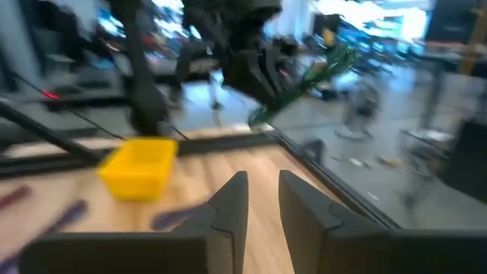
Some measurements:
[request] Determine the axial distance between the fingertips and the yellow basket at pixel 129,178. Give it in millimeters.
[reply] Approximately 301 millimeters.
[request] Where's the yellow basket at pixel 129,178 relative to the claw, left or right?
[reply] Hmm, left.
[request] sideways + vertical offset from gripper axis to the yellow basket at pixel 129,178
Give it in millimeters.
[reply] The gripper should go 218 millimeters left and 173 millimeters down.
